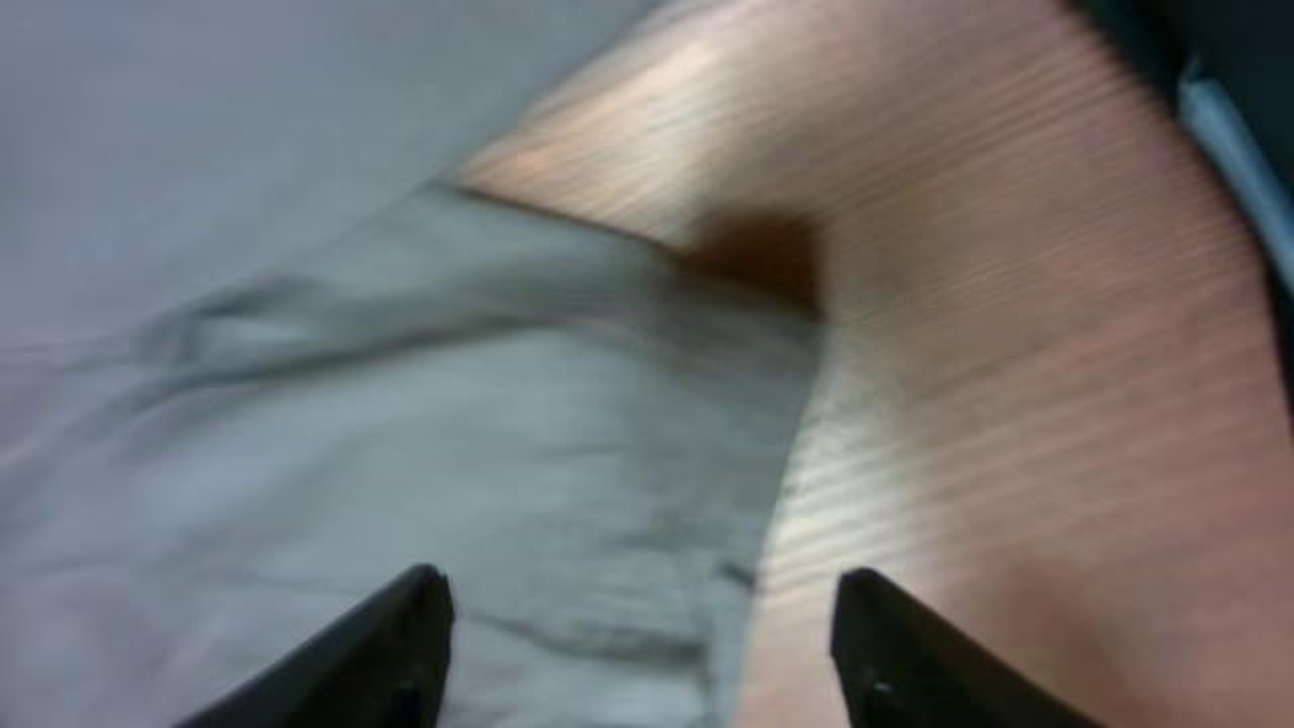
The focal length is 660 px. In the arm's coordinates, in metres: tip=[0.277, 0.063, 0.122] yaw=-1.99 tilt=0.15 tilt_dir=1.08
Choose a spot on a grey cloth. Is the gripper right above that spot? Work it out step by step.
Grey cloth: pixel (451, 391)
Spot straight below the gripper: (704, 309)
Offset right in the picture ~ -0.092 m
Offset up in the picture ~ -0.038 m
Picture right, in the arm's axes = (cos(yaw), sin(yaw)) = (cos(-1.99), sin(-1.99)) = (-0.407, -0.913)
Picture up, in the arm's axes = (-sin(yaw), cos(yaw)) = (0.913, -0.407)
Move = offset right * picture right + offset up * picture up = -0.092 * (-0.407, -0.913) + (-0.038) * (0.913, -0.407) = (0.003, 0.099) m
New position = tip + move = (0.277, 0.063) + (0.003, 0.099) = (0.280, 0.162) m
Length of the move = sqrt(0.003**2 + 0.099**2) = 0.099 m
Lined up (within 0.02 m)? 0.099 >= 0.02, so no
